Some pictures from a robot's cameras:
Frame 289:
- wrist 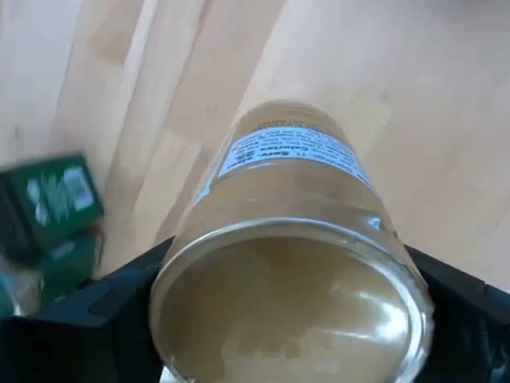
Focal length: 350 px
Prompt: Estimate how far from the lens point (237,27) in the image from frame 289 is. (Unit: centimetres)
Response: 23.7

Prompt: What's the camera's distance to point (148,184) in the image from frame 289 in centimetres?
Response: 28.2

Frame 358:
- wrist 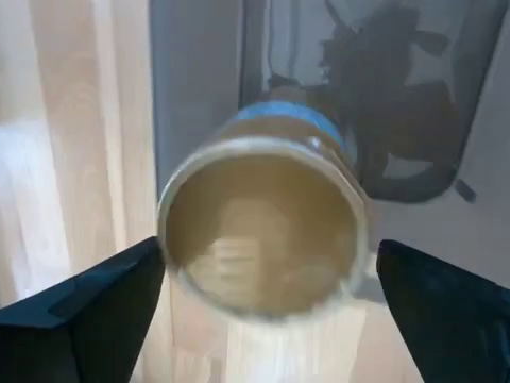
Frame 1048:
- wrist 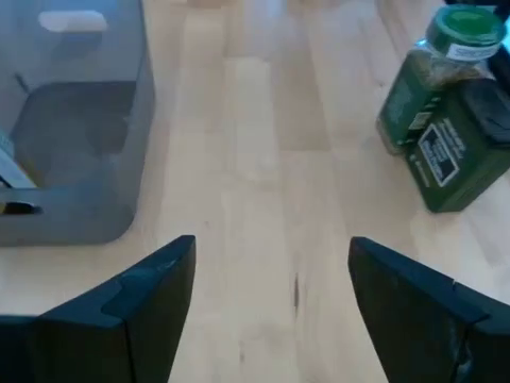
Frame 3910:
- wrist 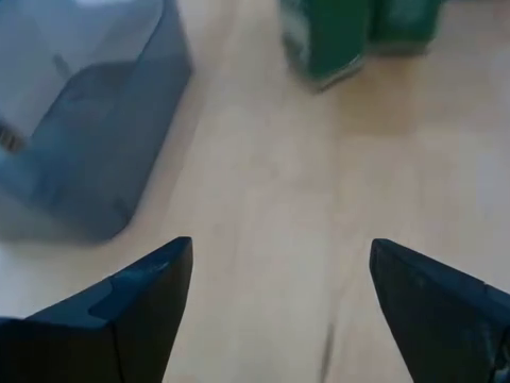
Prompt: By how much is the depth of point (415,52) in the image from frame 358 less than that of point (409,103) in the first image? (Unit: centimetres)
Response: 5.5

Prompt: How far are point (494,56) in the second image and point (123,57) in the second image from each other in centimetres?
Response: 20.1

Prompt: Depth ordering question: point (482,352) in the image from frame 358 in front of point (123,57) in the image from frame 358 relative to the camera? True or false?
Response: True.

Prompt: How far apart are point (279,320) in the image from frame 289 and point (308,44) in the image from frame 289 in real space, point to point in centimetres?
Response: 19.9

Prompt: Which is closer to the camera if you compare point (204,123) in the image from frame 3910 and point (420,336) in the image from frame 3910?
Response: point (420,336) in the image from frame 3910

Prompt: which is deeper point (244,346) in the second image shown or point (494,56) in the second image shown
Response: point (244,346) in the second image shown

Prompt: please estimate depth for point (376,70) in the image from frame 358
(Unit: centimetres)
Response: 17.8

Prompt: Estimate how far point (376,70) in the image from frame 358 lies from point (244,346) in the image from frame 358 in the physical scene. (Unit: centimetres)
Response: 21.7

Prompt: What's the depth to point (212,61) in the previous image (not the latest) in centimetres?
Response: 37.3

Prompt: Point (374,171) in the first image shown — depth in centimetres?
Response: 24.2

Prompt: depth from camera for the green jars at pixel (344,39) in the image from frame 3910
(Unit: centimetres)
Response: 22.2

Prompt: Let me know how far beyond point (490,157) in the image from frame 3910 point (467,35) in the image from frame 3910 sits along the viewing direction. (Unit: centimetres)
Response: 5.8

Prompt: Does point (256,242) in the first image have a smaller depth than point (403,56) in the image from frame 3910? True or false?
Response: True.

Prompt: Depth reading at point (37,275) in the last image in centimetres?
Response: 19.4

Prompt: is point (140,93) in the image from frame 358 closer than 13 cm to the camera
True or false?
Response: False.

